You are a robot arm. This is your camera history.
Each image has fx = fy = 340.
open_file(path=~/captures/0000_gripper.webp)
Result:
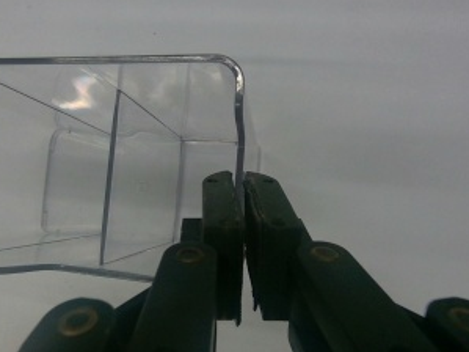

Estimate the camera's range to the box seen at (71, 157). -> The photo places the box seen at (71, 157) at a depth of 19.6 cm.
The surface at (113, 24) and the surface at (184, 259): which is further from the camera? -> Looking at the surface at (113, 24) and the surface at (184, 259), the one further back is the surface at (113, 24).
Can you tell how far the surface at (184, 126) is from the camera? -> The camera depth at the surface at (184, 126) is 18.9 cm.
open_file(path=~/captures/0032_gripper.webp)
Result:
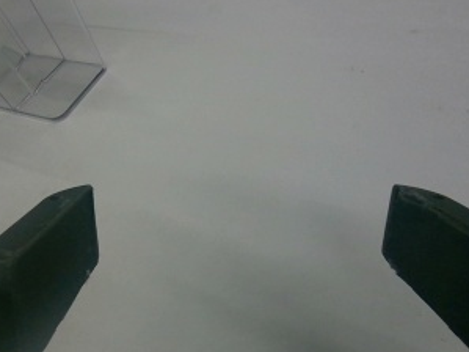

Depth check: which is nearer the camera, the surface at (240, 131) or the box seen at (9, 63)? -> When the surface at (240, 131) and the box seen at (9, 63) are compared by distance to the camera, the closer is the surface at (240, 131).
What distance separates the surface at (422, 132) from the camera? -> Seen from the camera, the surface at (422, 132) lies at a depth of 17.7 cm.
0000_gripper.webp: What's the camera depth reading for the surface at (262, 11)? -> The surface at (262, 11) sits 18.9 cm from the camera.
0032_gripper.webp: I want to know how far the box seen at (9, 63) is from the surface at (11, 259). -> The box seen at (9, 63) and the surface at (11, 259) are 24.0 cm apart.
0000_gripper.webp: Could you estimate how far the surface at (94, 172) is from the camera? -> The camera is separated from the surface at (94, 172) by 19.3 cm.
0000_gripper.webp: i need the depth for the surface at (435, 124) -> As far as I can tell, the surface at (435, 124) is 17.4 cm from the camera.
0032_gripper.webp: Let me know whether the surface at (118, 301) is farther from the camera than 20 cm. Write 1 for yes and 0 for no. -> 0
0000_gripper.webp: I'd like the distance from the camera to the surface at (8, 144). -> The distance from the camera to the surface at (8, 144) is 20.1 cm.
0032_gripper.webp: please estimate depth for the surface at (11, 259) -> The surface at (11, 259) sits 5.8 cm from the camera.
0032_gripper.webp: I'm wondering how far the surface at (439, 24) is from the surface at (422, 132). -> In the real scene, the surface at (422, 132) and the surface at (439, 24) are separated by 9.4 cm, point to point.
